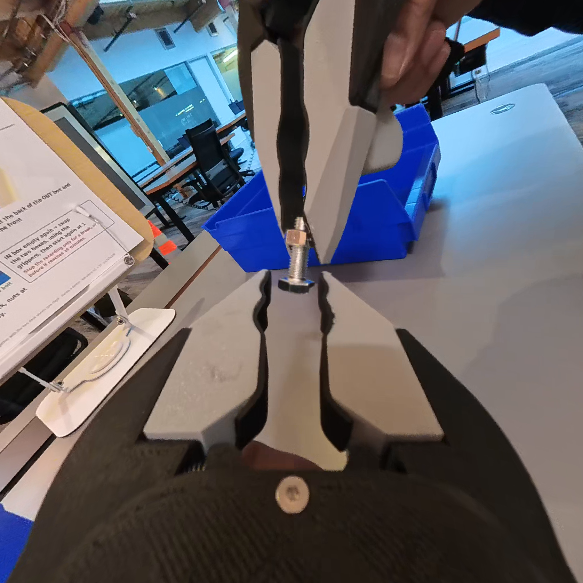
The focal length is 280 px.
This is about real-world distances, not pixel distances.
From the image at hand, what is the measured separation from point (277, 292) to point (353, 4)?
313 mm

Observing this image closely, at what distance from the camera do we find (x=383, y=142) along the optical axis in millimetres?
134

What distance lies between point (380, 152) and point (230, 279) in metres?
0.386

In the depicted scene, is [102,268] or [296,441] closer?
[296,441]

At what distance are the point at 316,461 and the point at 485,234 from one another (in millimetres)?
276

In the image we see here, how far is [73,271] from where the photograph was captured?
1.173 feet

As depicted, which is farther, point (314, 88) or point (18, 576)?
point (314, 88)

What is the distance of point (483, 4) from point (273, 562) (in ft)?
0.876

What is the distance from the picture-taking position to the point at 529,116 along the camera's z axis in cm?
43.6

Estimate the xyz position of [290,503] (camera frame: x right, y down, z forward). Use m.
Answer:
(0.000, 0.040, 0.052)

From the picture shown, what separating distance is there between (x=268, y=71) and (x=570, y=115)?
8.846 ft

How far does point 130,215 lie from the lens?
16.63 inches

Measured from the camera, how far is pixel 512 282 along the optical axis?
236 mm

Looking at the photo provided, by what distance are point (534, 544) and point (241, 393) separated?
0.062m

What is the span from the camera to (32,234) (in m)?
0.338

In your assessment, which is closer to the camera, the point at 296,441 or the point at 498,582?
the point at 498,582

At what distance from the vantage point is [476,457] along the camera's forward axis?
5.8cm

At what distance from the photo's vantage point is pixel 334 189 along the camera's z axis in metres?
0.119

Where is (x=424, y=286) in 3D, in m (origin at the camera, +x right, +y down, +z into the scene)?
(0.132, -0.005, 0.276)

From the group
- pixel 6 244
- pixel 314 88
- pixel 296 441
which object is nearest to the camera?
pixel 314 88

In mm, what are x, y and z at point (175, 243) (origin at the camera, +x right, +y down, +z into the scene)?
(-1598, -660, 3927)

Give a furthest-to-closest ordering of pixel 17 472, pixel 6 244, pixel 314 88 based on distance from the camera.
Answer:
pixel 17 472
pixel 6 244
pixel 314 88

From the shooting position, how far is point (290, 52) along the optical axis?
0.418ft
